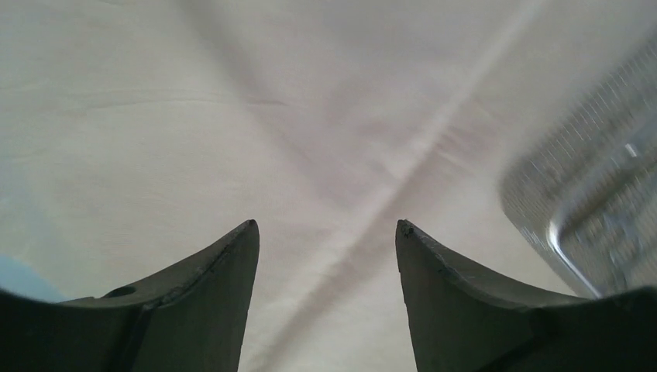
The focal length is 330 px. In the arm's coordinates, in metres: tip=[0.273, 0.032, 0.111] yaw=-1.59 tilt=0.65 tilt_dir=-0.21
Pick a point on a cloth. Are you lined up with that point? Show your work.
Cloth: pixel (331, 118)
Where the gripper would land, going straight down: (308, 180)
Gap right in the image ≈ 0.017 m
Gap up in the image ≈ 0.043 m
Image right, in the arm's axes = (cos(yaw), sin(yaw)) = (cos(-1.59), sin(-1.59)) = (-0.019, -1.000)
Image up, in the arm's axes = (-sin(yaw), cos(yaw)) = (1.000, -0.019)
Move = gap right × image right + gap up × image up = 0.017 × (-0.019, -1.000) + 0.043 × (1.000, -0.019) = (0.043, -0.018) m
Goal = tip + move = (0.273, 0.032) + (0.043, -0.018) = (0.316, 0.014) m
Distance to move = √(0.043² + (-0.018)²) = 0.047 m
Lined up (within 0.02 m)? 0.047 ≥ 0.02, so no
